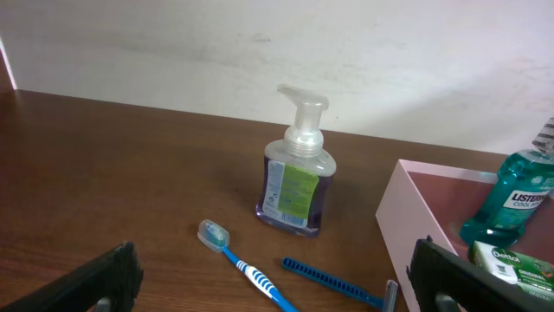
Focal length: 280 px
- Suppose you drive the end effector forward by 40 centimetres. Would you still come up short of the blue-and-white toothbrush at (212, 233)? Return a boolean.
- False
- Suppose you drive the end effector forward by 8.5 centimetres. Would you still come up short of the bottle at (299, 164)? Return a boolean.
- True
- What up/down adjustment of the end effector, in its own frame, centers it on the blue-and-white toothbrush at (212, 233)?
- Down by 13.9 centimetres.
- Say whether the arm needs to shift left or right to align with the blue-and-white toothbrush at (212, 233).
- Left.
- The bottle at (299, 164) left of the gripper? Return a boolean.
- False
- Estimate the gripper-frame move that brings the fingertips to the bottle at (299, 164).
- Right by 2.3 centimetres, down by 6.7 centimetres, forward by 19.6 centimetres.
